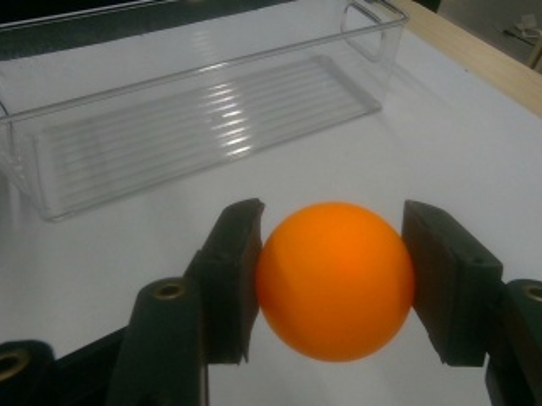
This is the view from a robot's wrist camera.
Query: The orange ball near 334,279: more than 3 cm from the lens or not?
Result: Yes.
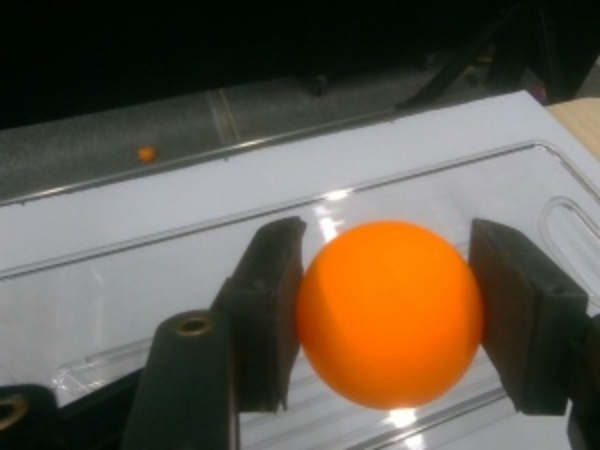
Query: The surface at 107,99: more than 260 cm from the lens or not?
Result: No.
